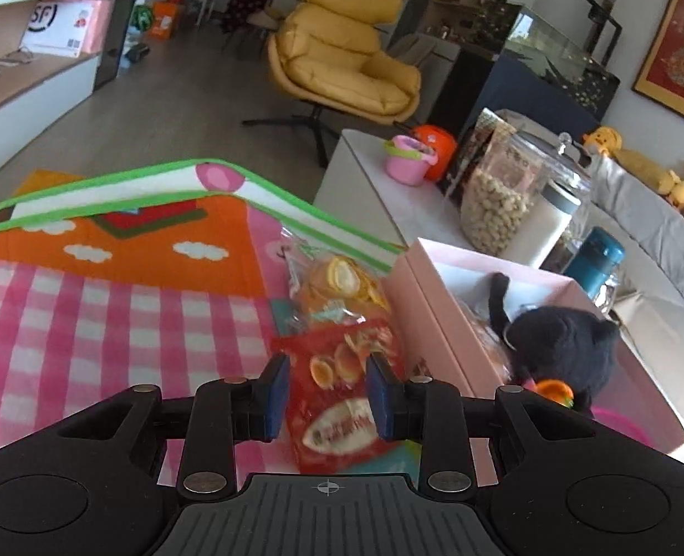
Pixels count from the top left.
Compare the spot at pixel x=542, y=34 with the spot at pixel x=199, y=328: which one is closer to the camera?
The spot at pixel x=199, y=328
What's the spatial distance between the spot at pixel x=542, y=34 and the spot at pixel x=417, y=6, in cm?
Around 315.3 centimetres
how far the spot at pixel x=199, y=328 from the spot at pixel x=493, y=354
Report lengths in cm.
Around 17.6 centimetres
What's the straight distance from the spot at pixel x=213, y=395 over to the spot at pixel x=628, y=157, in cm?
Around 262.6 centimetres
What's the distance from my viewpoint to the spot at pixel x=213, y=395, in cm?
Around 8.8 centimetres
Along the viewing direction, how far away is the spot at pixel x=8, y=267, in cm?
Around 18.5 centimetres
